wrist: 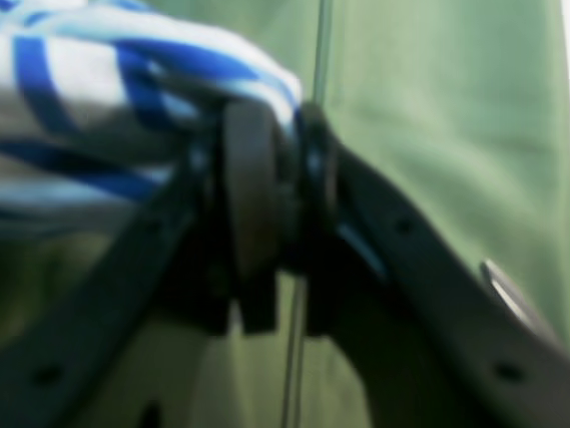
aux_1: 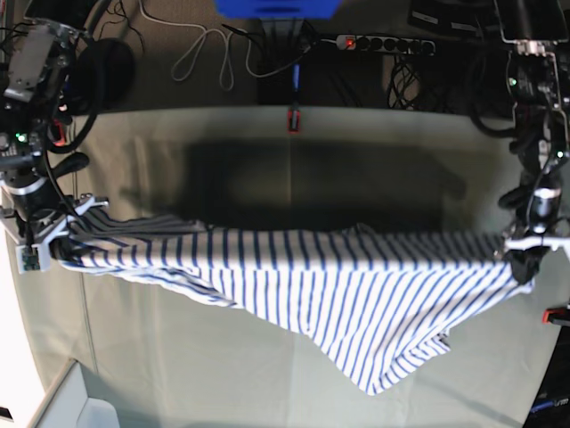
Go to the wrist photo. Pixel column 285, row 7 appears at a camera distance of 32 centimeters.
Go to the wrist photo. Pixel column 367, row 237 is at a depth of 8 centimeters.
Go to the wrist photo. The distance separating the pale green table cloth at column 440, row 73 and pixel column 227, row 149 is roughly 27 centimeters.
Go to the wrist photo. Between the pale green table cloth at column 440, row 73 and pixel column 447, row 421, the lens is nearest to pixel column 447, row 421.
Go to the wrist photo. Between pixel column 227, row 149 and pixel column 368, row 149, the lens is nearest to pixel column 227, row 149.
